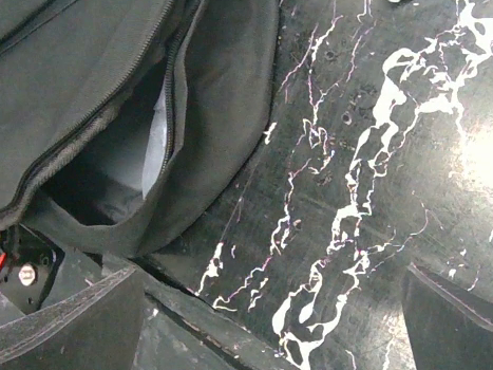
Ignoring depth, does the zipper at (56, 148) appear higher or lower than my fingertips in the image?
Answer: higher
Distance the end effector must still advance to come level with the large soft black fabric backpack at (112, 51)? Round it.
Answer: 17 cm
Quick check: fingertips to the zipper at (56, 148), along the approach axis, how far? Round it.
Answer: 13 cm
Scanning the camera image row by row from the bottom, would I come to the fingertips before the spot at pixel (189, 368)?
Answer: no
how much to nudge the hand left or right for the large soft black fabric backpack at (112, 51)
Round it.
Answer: 9 cm left
